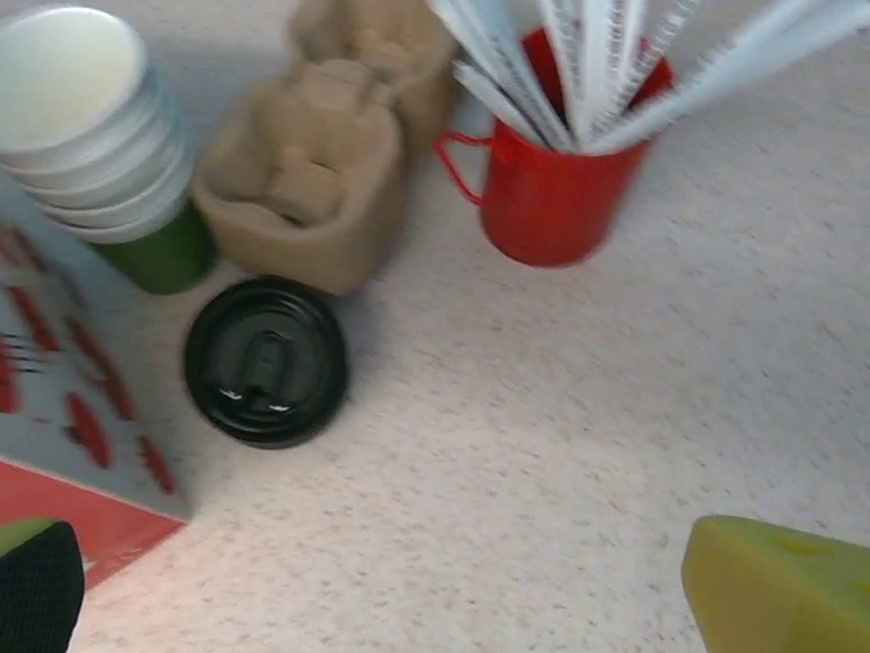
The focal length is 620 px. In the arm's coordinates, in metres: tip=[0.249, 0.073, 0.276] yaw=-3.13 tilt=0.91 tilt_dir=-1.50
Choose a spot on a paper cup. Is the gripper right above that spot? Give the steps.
Paper cup: pixel (59, 92)
Going straight down, the gripper lands at: (410, 595)
Error right in the picture ≈ -0.160 m
Error up in the picture ≈ 0.220 m
Picture right, in the arm's axes = (cos(yaw), sin(yaw)) = (cos(-3.13), sin(-3.13)) = (-1.000, -0.012)
Picture up, in the arm's axes = (-sin(yaw), cos(yaw)) = (0.012, -1.000)
Move = error right × picture right + error up × picture up = -0.160 × (-1.000, -0.012) + 0.220 × (0.012, -1.000) = (0.163, -0.218) m
New position = tip + move = (0.249, 0.073) + (0.163, -0.218) = (0.412, -0.145) m
Length of the move = √(0.163² + (-0.218)²) = 0.272 m
Lined up (within 0.02 m)? 0.272 ≥ 0.02, so no
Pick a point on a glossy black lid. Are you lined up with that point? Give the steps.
Glossy black lid: pixel (267, 361)
Going straight down, the gripper lands at: (410, 595)
Error right in the picture ≈ -0.077 m
Error up in the picture ≈ 0.121 m
Picture right, in the arm's axes = (cos(yaw), sin(yaw)) = (cos(-3.13), sin(-3.13)) = (-1.000, -0.012)
Picture up, in the arm's axes = (-sin(yaw), cos(yaw)) = (0.012, -1.000)
Move = error right × picture right + error up × picture up = -0.077 × (-1.000, -0.012) + 0.121 × (0.012, -1.000) = (0.078, -0.120) m
New position = tip + move = (0.249, 0.073) + (0.078, -0.120) = (0.327, -0.047) m
Length of the move = √(0.078² + (-0.120)²) = 0.143 m
Lined up (within 0.02 m)? 0.143 ≥ 0.02, so no
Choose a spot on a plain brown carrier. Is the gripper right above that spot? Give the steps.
Plain brown carrier: pixel (311, 171)
Going straight down, the gripper lands at: (410, 595)
Error right in the picture ≈ -0.051 m
Error up in the picture ≈ 0.235 m
Picture right, in the arm's axes = (cos(yaw), sin(yaw)) = (cos(-3.13), sin(-3.13)) = (-1.000, -0.012)
Picture up, in the arm's axes = (-sin(yaw), cos(yaw)) = (0.012, -1.000)
Move = error right × picture right + error up × picture up = -0.051 × (-1.000, -0.012) + 0.235 × (0.012, -1.000) = (0.054, -0.234) m
New position = tip + move = (0.249, 0.073) + (0.054, -0.234) = (0.303, -0.161) m
Length of the move = √(0.054² + (-0.234)²) = 0.240 m
Lined up (within 0.02 m)? 0.240 ≥ 0.02, so no
